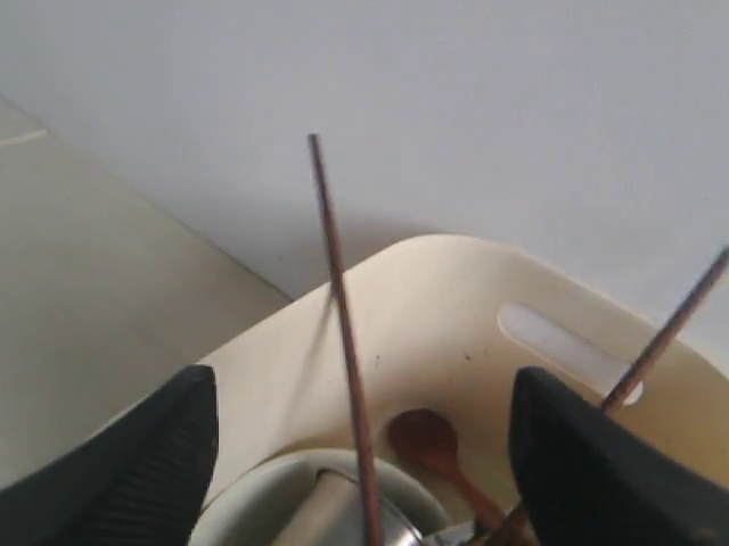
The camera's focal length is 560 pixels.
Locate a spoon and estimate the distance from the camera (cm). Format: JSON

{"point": [424, 437], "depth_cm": 35.3}

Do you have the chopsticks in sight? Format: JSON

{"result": true}

